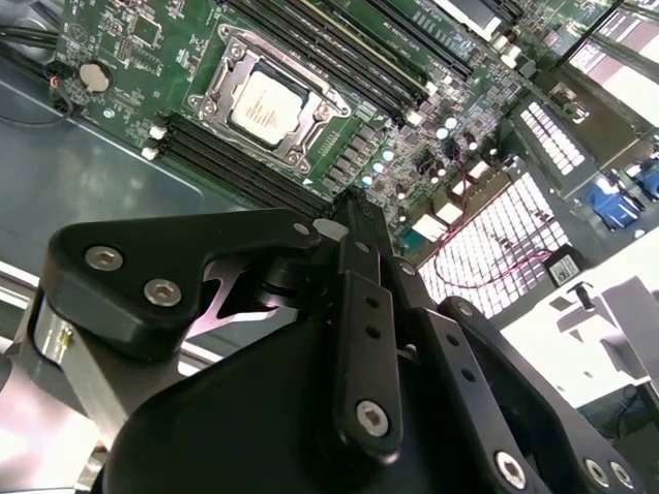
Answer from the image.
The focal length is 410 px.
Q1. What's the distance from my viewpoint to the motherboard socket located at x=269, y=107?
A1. 29.0 cm

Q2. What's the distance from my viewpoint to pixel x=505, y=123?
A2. 29.0 cm

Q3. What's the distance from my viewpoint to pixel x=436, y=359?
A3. 8.8 cm

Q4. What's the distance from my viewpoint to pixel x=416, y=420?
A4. 7.8 cm

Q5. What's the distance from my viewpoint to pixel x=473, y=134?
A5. 29.8 cm

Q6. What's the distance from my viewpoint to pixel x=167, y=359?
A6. 7.7 cm

